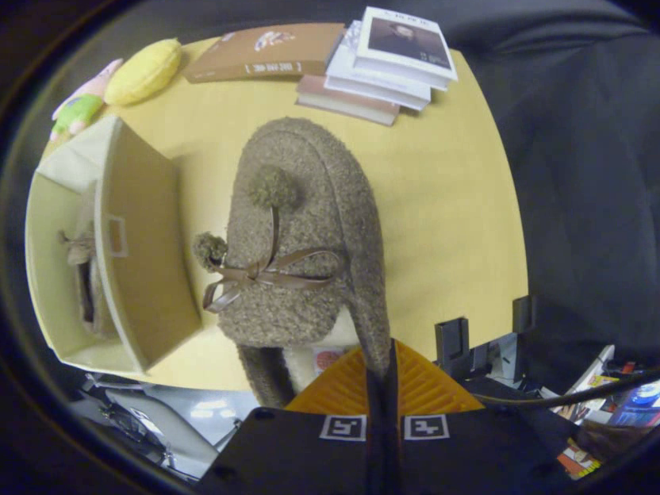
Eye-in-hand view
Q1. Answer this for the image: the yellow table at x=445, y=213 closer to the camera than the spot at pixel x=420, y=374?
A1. nope

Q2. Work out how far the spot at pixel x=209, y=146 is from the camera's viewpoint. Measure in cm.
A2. approx. 35cm

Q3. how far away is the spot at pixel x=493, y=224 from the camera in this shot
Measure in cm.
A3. approx. 38cm

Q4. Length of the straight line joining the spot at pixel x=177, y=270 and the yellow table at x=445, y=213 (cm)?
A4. approx. 40cm

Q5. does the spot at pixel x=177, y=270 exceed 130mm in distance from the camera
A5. yep

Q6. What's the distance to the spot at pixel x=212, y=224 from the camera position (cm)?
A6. approx. 34cm

